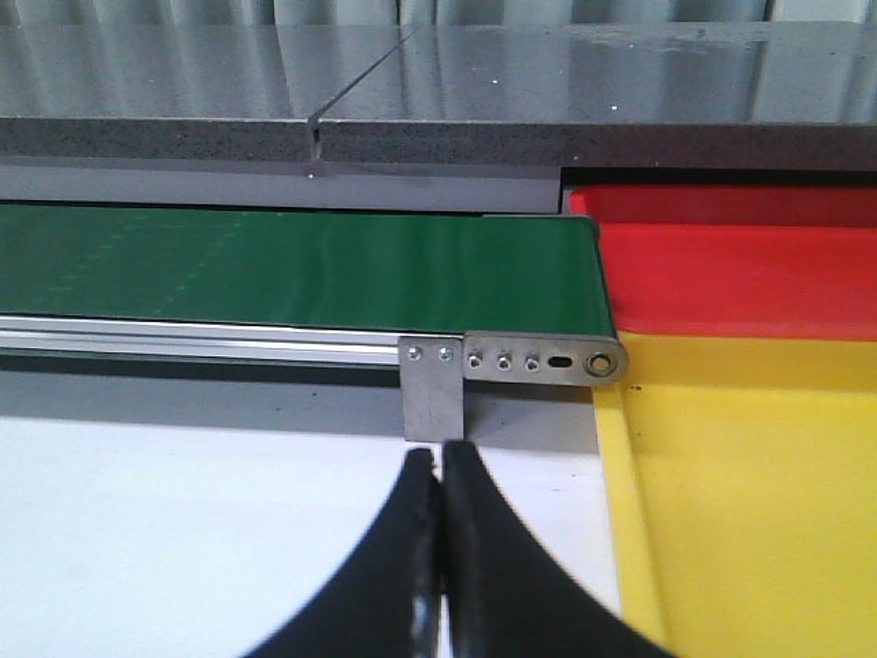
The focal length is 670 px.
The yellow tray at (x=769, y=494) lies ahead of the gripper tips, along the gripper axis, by 18.1 cm.
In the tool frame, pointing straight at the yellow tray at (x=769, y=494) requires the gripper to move down.
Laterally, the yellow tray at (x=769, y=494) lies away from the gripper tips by 15.8 cm right.
